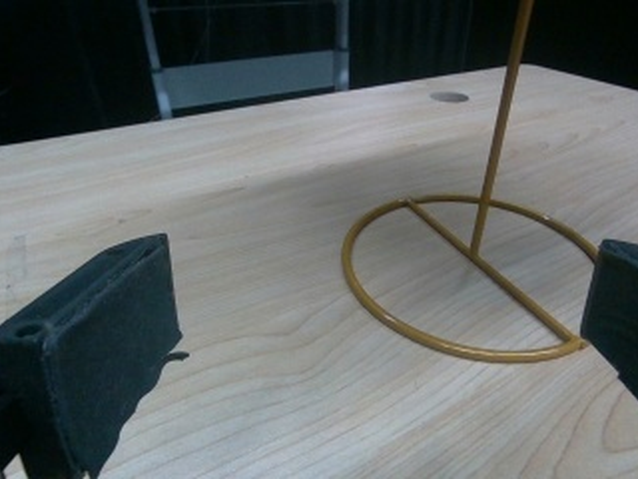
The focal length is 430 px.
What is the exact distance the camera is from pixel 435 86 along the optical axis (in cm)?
59.3

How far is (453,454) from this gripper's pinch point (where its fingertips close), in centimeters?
9.8

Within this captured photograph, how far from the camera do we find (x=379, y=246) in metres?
0.277

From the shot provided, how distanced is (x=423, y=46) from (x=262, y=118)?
7.619ft

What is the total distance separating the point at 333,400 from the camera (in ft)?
0.607

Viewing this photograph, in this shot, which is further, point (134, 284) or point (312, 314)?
point (312, 314)

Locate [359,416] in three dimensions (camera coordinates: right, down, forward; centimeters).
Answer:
(1.7, 7.3, 17.8)

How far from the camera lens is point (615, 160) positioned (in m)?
0.383

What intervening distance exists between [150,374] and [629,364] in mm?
90

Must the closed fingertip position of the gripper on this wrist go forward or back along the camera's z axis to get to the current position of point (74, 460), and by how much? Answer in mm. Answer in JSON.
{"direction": "back", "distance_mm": 51}

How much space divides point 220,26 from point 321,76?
47.0cm

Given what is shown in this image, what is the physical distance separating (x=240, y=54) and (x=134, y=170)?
1.742 m

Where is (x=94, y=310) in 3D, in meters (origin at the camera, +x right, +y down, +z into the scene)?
(-0.034, 0.011, 0.067)

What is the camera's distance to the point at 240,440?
0.171 meters

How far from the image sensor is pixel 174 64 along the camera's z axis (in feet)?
5.899

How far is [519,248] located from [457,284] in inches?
2.38

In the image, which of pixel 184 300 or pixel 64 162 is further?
pixel 64 162

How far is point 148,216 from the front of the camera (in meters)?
0.315

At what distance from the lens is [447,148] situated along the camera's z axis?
16.19 inches

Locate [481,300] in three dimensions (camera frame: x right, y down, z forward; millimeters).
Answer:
(89, 33, 233)

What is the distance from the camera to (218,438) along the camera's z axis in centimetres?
17.2

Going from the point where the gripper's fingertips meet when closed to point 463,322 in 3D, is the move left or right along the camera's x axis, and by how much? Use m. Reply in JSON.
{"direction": "right", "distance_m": 0.060}

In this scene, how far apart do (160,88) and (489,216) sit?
1519mm

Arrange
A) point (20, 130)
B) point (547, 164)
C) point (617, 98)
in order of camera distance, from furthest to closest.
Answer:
1. point (20, 130)
2. point (617, 98)
3. point (547, 164)

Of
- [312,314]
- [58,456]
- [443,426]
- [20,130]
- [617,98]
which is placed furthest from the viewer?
[20,130]

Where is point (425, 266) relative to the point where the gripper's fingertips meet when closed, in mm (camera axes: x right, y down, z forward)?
(50, 9, 146)
